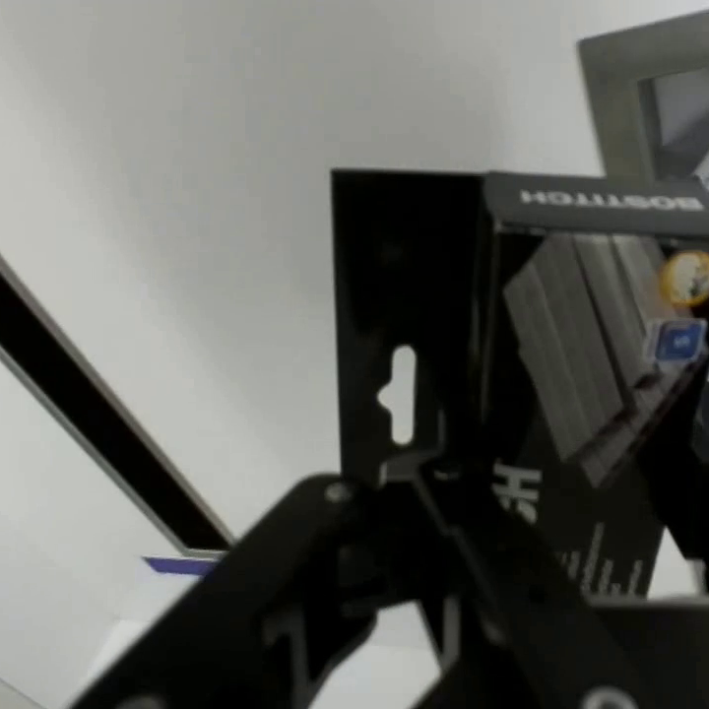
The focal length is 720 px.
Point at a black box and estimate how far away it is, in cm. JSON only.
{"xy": [547, 282], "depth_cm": 12.2}
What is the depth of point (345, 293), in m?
0.159
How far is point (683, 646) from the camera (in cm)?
8.8
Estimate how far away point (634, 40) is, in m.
0.240
